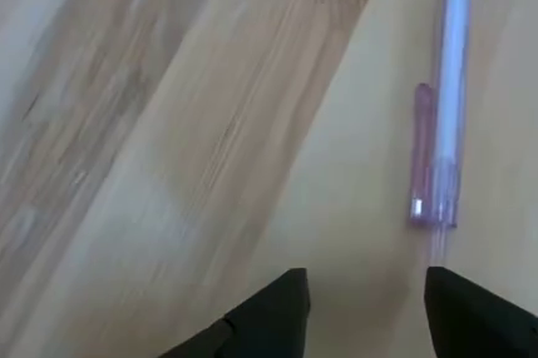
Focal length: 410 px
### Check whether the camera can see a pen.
yes

